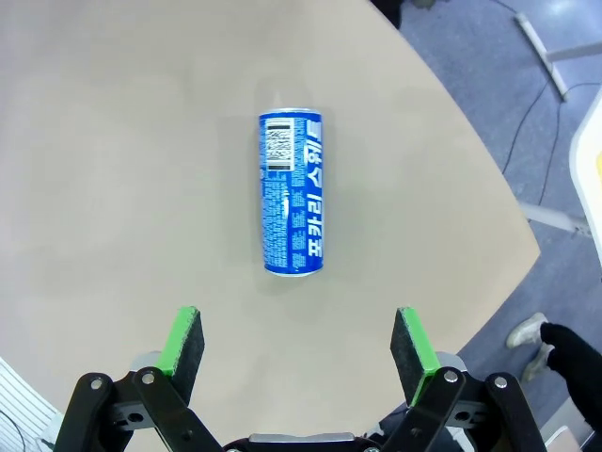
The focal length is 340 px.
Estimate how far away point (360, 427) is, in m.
0.387
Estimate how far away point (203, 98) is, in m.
0.277
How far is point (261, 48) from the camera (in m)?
0.275
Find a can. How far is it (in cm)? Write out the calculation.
Position in the image: (293, 193)
Edge pixels: (291, 109), (291, 276)
Size in the image = 276 − 109 = 167 px
True size ≈ 12.9 cm
Depth = focal length × true size ÷ size in the image = 340 × 12.9 ÷ 167 = 26.3 cm
